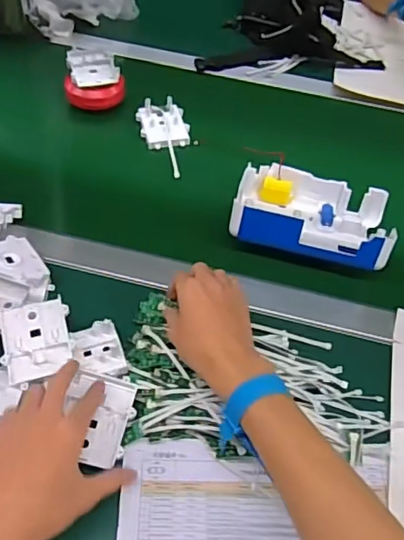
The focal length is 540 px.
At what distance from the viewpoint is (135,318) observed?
22.53 inches

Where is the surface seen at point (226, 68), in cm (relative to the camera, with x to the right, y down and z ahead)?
(3.9, -32.5, 86.7)

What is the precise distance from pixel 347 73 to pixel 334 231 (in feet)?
1.242

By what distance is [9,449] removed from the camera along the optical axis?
39.5 cm

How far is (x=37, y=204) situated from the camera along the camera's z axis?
117.4 cm

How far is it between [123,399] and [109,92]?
1.569ft

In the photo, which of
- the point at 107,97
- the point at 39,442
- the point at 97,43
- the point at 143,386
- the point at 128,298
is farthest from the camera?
the point at 97,43

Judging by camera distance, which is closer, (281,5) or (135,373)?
(135,373)

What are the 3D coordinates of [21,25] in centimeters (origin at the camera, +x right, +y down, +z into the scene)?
(-29.4, -39.7, 87.1)

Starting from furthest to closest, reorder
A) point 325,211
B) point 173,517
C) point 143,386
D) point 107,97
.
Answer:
point 107,97
point 325,211
point 143,386
point 173,517

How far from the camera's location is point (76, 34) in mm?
914

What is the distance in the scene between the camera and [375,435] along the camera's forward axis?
1.689 feet

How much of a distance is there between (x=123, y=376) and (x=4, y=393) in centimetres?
11.1

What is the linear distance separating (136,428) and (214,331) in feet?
0.387

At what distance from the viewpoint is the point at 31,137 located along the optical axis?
1.075 m

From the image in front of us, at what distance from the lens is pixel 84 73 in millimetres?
760

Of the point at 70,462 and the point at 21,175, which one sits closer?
the point at 70,462

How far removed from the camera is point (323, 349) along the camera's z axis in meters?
0.570

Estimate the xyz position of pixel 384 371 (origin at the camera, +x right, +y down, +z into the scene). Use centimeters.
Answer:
(19.2, 10.7, 56.7)

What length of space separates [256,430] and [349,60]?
71.2cm

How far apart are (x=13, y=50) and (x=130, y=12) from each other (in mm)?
218

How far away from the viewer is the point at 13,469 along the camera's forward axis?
1.260 ft
